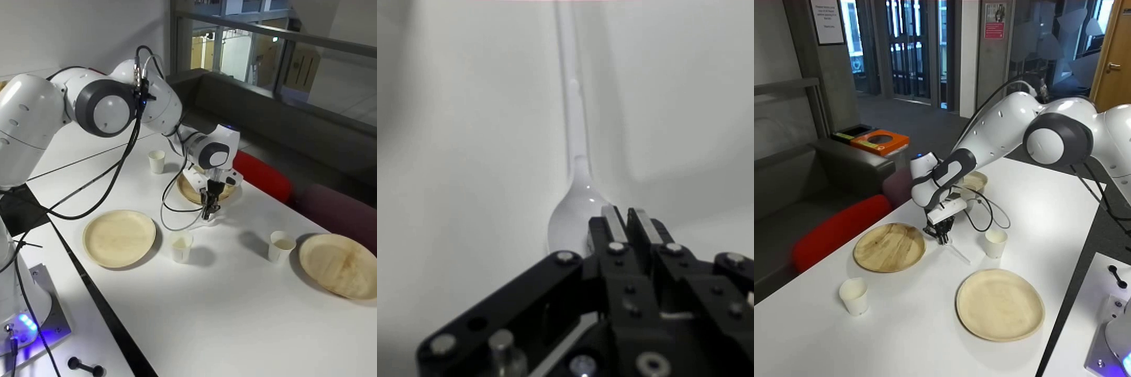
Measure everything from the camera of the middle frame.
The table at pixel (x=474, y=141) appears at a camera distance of 7 inches.
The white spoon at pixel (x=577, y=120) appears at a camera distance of 7 inches.
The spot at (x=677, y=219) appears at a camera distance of 7 inches.
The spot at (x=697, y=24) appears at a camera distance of 6 inches.
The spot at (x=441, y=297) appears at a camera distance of 8 inches.
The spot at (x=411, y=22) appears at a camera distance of 7 inches.
